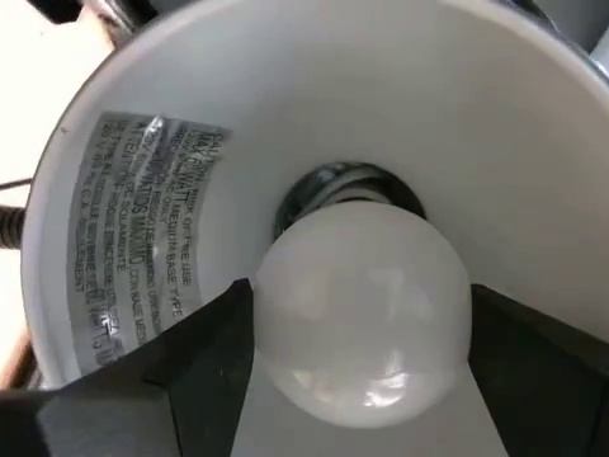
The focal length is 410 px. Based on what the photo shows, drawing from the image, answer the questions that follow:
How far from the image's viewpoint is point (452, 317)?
90 millimetres

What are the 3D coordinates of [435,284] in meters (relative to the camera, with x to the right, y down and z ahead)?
(0.029, 0.013, 0.091)

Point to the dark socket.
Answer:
(340,188)

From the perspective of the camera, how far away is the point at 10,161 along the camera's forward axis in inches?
14.49

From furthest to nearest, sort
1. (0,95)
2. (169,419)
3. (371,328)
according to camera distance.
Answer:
(0,95) > (371,328) > (169,419)

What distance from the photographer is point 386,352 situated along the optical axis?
3.47 inches

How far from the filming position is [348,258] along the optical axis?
0.301 ft

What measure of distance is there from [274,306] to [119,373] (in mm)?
39

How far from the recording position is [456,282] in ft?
0.30

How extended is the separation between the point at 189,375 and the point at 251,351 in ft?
0.11

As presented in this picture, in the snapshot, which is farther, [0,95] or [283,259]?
[0,95]

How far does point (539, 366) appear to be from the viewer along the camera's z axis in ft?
0.23

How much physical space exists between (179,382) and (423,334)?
0.05m

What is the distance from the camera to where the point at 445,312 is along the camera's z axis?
0.295 ft

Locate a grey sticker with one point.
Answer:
(144, 191)

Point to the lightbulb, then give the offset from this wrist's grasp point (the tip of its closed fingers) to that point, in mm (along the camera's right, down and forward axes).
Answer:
[362, 302], offset (-3, -3, -19)

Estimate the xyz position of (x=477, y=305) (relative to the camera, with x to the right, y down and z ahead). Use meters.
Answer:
(0.039, 0.017, 0.092)

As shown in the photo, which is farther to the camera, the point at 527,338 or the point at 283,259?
the point at 283,259

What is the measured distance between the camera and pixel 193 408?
0.218ft

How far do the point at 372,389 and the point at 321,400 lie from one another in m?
0.01
